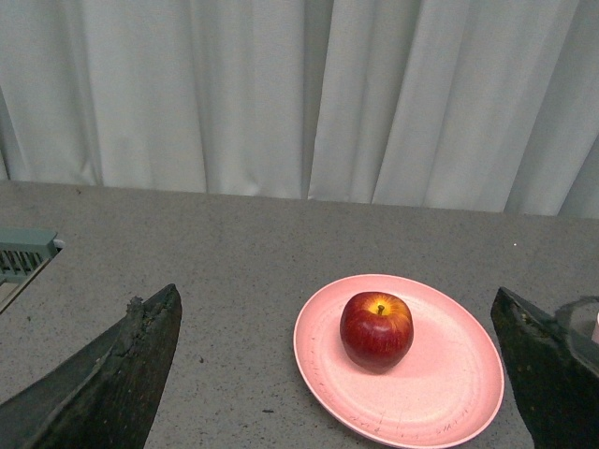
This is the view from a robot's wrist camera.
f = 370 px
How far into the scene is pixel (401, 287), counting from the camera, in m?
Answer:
0.499 meters
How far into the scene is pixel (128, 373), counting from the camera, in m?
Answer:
0.073 meters
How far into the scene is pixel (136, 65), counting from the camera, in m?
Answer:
0.604 meters
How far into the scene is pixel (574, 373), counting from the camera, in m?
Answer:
0.073 meters
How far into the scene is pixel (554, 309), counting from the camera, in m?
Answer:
0.521 meters
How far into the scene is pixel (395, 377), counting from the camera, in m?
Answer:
0.402 meters
